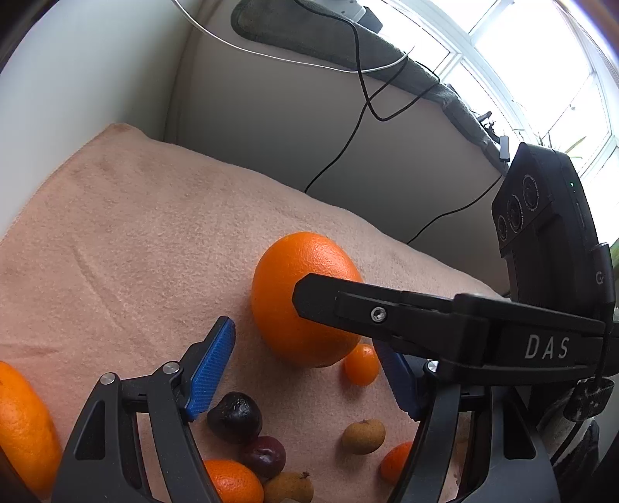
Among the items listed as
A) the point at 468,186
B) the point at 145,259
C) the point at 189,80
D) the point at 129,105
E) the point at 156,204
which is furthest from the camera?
the point at 468,186

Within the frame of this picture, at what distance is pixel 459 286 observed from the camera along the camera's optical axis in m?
0.30

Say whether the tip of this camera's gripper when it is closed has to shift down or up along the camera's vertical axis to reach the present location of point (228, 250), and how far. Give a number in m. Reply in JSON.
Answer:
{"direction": "up", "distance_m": 0.040}

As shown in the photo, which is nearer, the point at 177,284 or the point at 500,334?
the point at 500,334

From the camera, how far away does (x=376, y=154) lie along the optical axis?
0.32 meters

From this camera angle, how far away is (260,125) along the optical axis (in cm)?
29.9

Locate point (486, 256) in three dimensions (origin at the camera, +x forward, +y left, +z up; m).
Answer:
(0.512, -0.498, 0.002)

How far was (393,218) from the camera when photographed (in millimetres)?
416

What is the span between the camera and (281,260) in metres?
0.11

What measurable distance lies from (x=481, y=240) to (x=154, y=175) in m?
0.63

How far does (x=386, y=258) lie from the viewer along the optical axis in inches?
9.41

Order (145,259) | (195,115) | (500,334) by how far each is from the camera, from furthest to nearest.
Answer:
(195,115)
(145,259)
(500,334)

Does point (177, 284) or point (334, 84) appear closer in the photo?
point (177, 284)

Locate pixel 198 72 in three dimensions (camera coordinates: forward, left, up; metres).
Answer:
(0.232, 0.149, 0.258)

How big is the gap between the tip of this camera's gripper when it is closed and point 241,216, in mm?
95

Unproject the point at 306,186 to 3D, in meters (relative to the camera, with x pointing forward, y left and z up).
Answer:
(0.371, -0.003, 0.114)

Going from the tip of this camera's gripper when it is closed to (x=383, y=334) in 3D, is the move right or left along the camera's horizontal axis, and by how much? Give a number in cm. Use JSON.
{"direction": "right", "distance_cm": 2.4}

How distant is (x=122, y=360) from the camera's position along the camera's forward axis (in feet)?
0.29

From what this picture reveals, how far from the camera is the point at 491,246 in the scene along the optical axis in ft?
1.58

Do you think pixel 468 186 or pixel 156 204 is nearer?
pixel 156 204

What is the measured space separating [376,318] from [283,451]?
0.09m

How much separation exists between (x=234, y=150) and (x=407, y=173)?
27.5cm

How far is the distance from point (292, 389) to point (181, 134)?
38.0 cm

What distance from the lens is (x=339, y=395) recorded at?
0.14 m

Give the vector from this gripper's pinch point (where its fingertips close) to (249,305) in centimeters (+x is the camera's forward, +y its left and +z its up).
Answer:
(1.3, 3.4, 0.5)

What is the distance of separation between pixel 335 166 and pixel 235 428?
34.5 cm

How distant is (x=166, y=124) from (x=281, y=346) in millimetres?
381
